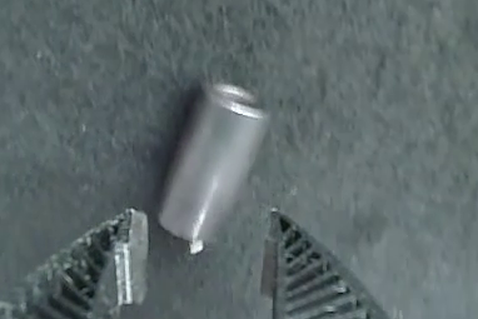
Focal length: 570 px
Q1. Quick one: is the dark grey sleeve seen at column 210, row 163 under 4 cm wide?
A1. Yes.

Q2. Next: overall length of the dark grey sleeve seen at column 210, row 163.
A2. Approx. 4.1 cm.

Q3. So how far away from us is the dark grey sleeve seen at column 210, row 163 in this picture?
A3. Approx. 13.7 cm.

